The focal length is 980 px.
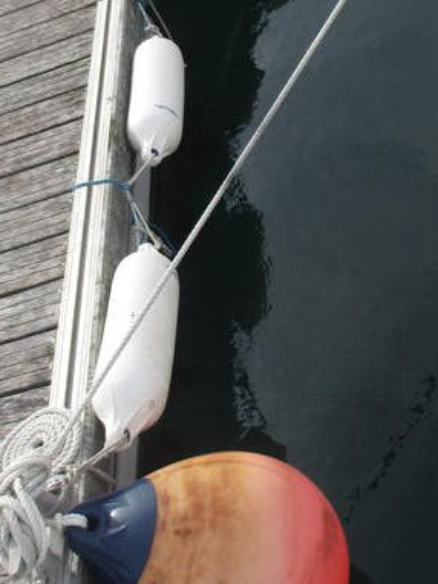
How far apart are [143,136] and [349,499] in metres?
2.19

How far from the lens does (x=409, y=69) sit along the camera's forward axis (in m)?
6.22

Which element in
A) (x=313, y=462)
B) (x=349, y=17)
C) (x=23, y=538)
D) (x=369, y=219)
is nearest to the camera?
(x=23, y=538)

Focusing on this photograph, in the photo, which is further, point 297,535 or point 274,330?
point 274,330

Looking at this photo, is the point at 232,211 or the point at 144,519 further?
the point at 232,211

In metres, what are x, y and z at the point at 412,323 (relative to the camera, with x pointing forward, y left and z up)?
(4.99, -0.98, -0.16)

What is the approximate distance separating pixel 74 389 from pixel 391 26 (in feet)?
12.1

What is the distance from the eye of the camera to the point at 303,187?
5905 millimetres

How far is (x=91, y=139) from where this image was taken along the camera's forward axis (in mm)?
5358

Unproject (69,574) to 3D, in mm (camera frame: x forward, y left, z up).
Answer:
(3706, 546, -1027)

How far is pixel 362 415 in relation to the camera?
4.76 metres

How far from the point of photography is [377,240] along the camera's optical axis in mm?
5414

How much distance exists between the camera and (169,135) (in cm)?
535

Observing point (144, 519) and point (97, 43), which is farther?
point (97, 43)

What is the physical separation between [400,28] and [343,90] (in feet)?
2.18

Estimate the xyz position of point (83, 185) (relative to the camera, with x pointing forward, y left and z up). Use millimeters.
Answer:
(5084, 709, 557)

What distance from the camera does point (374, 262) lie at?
532 centimetres

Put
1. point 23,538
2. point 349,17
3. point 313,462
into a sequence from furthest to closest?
point 349,17
point 313,462
point 23,538

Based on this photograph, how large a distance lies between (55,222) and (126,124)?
77cm

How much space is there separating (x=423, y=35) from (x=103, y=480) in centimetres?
383

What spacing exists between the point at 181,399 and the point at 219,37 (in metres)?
3.38

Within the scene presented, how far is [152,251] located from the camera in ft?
15.1

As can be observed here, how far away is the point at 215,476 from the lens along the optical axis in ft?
11.8
